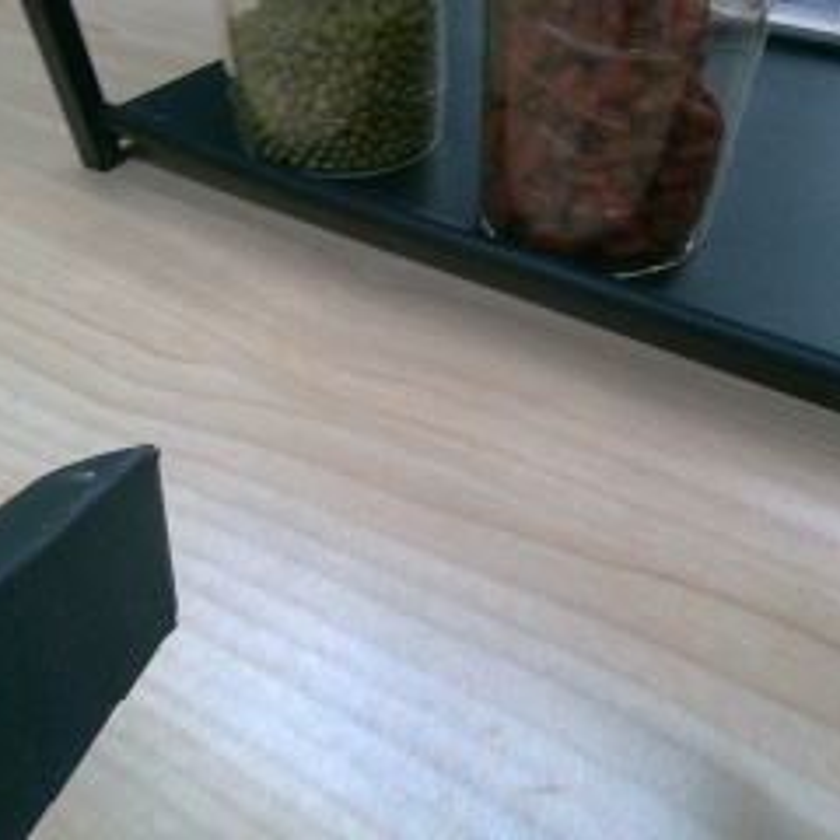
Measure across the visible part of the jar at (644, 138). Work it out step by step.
Real span ≈ 6.1 cm
Edges: (484, 138), (733, 138)
Span in pixels = 733 - 484 = 249 px
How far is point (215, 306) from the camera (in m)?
0.20
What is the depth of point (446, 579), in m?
0.14
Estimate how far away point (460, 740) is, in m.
0.12
